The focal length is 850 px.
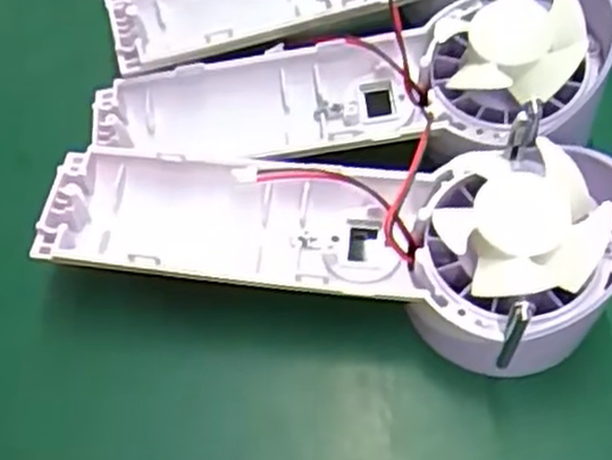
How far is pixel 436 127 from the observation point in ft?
0.903

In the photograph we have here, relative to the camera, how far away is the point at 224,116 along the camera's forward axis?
0.305m

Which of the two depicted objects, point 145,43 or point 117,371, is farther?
point 145,43

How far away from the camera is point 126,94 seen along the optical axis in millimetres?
304

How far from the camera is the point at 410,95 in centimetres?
29.0

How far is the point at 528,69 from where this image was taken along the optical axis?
0.265 metres

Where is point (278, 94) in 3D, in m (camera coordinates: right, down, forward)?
(-0.010, -0.048, 0.300)

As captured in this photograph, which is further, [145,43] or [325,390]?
[145,43]

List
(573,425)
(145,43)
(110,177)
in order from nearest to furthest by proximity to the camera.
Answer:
(573,425), (110,177), (145,43)

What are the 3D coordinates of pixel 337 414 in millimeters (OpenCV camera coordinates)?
(10, 56, 262)

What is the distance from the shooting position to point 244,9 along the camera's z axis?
0.325 metres

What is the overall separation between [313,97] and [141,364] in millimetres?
108

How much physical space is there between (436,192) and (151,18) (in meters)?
0.130

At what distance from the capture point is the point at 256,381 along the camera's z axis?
0.274 m

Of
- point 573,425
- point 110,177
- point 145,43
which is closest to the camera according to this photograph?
point 573,425

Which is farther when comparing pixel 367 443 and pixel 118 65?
pixel 118 65

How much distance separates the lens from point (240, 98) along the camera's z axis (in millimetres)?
303

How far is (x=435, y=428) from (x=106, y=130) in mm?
148

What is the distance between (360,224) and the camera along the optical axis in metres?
0.272

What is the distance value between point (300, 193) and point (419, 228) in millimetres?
40

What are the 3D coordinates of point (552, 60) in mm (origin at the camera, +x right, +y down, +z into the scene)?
(77, -53, 263)

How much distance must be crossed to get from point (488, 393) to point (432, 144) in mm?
82

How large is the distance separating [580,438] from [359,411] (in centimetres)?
6.6
